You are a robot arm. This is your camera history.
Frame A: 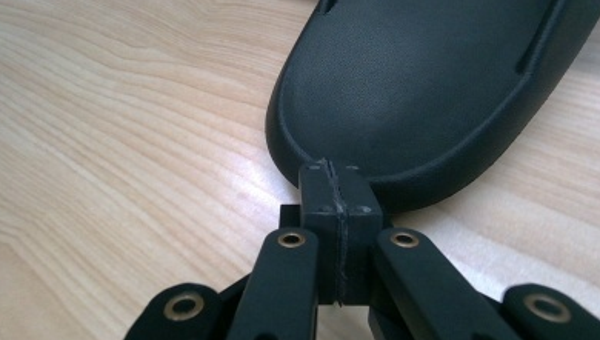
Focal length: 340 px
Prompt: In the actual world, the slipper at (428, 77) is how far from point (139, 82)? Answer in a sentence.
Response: The direct distance between the slipper at (428, 77) and point (139, 82) works out to 0.154 m.

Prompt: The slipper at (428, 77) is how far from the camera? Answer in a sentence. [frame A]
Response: The estimated depth of the slipper at (428, 77) from the camera is 0.098 m.

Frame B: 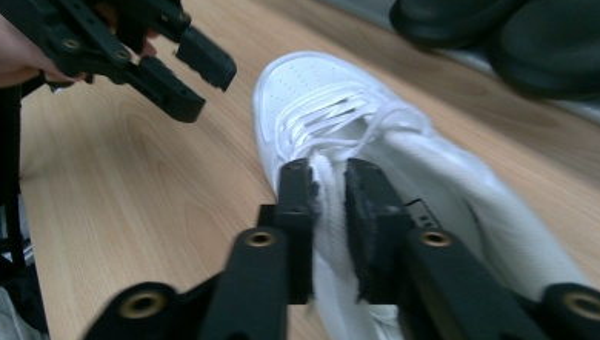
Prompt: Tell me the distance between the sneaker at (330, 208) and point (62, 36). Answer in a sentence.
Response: The real-world distance between the sneaker at (330, 208) and point (62, 36) is approximately 0.157 m.

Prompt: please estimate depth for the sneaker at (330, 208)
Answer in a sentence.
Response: The sneaker at (330, 208) sits 0.110 m from the camera.

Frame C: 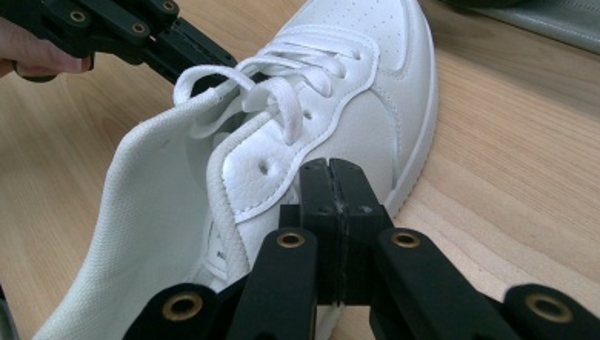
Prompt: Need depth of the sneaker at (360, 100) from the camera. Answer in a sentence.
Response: Relative to the camera, the sneaker at (360, 100) sits at a depth of 0.153 m.

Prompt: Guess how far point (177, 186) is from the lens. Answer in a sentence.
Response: From the viewpoint of this photo, point (177, 186) is 0.125 m away.

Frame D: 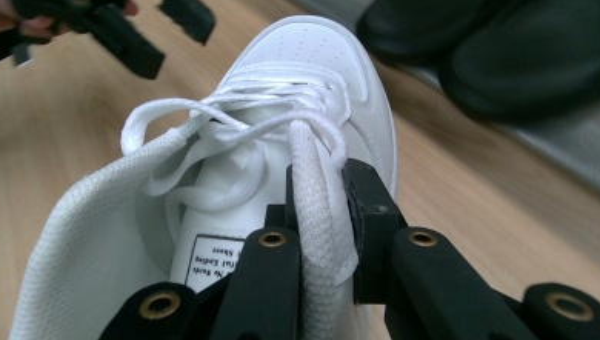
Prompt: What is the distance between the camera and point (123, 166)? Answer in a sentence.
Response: As far as I can tell, point (123, 166) is 0.092 m from the camera.

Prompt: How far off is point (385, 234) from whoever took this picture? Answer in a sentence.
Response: Along the camera's viewing axis, point (385, 234) is 0.077 m out.

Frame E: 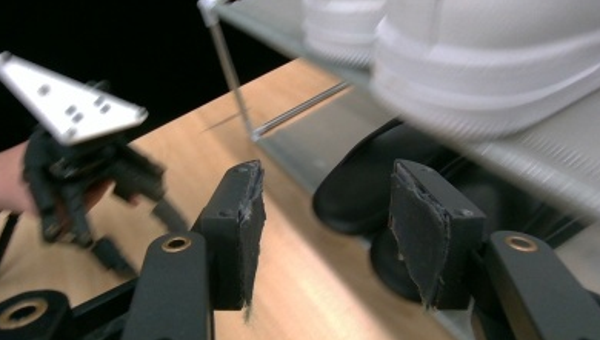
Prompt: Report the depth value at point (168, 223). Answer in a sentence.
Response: The scene depth at point (168, 223) is 0.300 m.

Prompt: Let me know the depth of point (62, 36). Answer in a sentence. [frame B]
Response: As far as I can tell, point (62, 36) is 0.162 m from the camera.

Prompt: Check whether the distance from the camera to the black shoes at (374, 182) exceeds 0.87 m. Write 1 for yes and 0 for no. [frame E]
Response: 0

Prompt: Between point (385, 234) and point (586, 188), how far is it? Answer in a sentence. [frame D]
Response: From point (586, 188) to point (385, 234) it is 0.205 m.

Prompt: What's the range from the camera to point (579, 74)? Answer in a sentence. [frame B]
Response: The picture puts point (579, 74) at a depth of 0.195 m.

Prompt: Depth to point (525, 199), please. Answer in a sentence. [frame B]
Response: Seen from the camera, point (525, 199) lies at a depth of 0.197 m.

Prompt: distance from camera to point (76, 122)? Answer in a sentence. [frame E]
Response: Relative to the camera, point (76, 122) sits at a depth of 0.238 m.

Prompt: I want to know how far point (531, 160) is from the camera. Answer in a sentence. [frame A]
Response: The range from the camera to point (531, 160) is 0.121 m.

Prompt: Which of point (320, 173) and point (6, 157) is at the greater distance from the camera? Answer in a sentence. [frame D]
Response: Of point (320, 173) and point (6, 157), the camera is farther from point (6, 157).

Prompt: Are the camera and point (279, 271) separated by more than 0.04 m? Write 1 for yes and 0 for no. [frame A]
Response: 1

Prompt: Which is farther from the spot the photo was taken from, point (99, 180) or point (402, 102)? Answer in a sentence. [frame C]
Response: When point (99, 180) and point (402, 102) are compared by camera distance, the farther is point (99, 180).

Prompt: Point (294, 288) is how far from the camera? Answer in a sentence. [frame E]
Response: Point (294, 288) sits 0.326 m from the camera.

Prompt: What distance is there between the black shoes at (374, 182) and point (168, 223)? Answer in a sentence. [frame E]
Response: The Euclidean distance from the black shoes at (374, 182) to point (168, 223) measures 0.206 m.

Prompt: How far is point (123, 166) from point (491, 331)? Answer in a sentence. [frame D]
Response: Between point (123, 166) and point (491, 331), the distance is 0.092 m.

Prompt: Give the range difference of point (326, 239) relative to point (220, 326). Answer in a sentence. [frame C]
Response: Taking point (220, 326) as the reference, point (326, 239) is farther away by 0.024 m.

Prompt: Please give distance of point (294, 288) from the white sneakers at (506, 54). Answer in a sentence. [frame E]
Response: From point (294, 288) to the white sneakers at (506, 54) it is 0.266 m.

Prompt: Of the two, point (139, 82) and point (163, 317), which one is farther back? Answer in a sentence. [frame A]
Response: Between point (139, 82) and point (163, 317), the greater distance from the camera belongs to point (139, 82).

